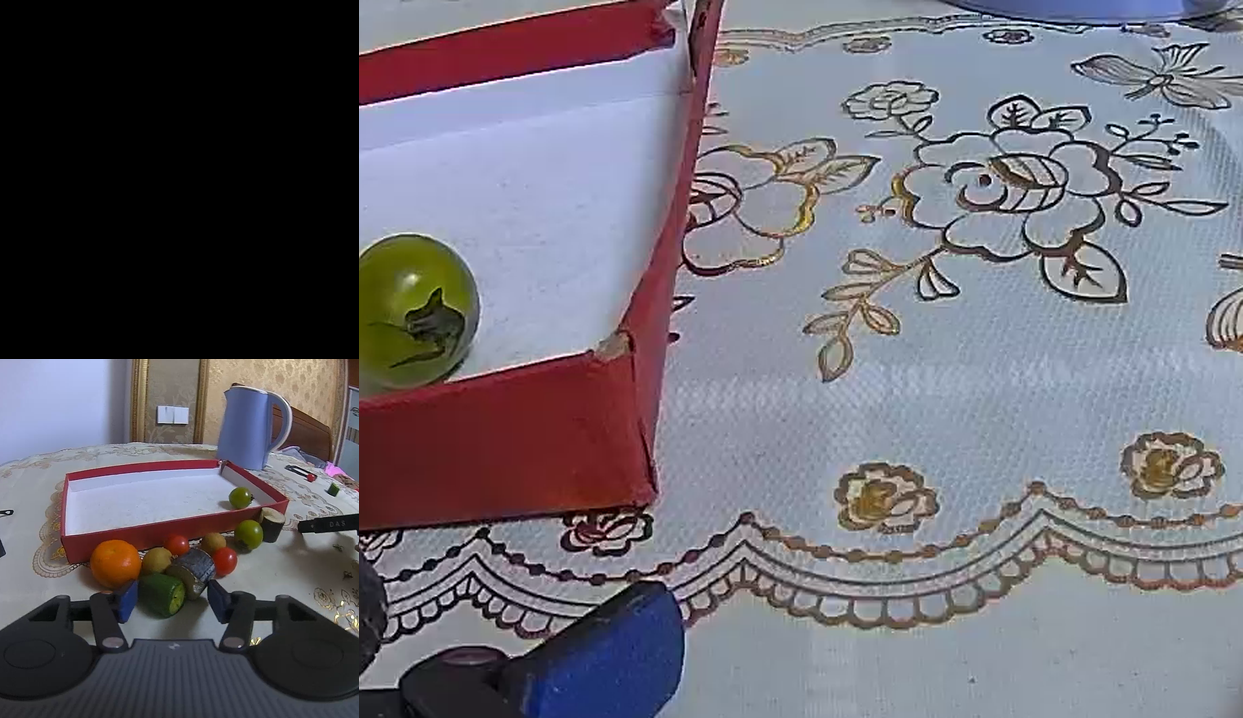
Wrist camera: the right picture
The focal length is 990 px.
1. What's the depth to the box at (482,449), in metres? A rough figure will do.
About 0.17 m.
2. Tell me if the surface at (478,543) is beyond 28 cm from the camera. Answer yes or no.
No.
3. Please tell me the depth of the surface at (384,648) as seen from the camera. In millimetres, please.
About 167 mm.
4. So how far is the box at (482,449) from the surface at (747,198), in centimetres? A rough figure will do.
About 12 cm.
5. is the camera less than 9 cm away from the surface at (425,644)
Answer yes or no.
No.
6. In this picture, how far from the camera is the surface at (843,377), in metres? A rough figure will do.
About 0.21 m.
